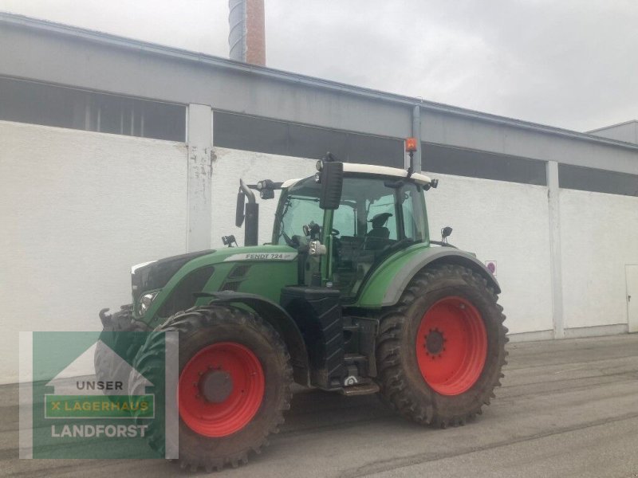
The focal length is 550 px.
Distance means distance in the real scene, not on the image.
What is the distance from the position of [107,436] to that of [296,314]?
6.80 feet

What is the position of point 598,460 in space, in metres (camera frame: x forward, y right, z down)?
(4.40, 2.23, 1.76)

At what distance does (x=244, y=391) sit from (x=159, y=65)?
6217 mm

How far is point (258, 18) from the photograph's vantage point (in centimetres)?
1198

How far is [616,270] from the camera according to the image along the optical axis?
1425 cm

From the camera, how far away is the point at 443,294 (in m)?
5.44

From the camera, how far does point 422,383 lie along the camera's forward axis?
5137 millimetres

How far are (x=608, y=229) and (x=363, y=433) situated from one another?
458 inches

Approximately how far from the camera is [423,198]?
614 centimetres

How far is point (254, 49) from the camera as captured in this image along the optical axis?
11.8 meters

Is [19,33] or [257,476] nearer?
[257,476]

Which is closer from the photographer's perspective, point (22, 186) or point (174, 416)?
point (174, 416)

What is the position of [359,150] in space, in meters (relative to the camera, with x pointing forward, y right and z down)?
(10.95, 0.80, -1.76)

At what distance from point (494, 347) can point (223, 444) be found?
303 cm

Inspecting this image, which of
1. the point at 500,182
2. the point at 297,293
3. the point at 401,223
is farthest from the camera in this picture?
the point at 500,182

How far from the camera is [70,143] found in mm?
8102

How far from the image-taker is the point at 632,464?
4320 millimetres

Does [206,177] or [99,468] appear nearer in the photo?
[99,468]

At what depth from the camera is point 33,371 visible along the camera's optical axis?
778cm

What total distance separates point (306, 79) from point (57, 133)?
431 cm

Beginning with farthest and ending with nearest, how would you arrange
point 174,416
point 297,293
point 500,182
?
point 500,182, point 297,293, point 174,416

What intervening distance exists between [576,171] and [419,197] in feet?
31.1

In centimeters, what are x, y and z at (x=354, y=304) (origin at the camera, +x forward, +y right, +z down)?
(537, 34, 64)
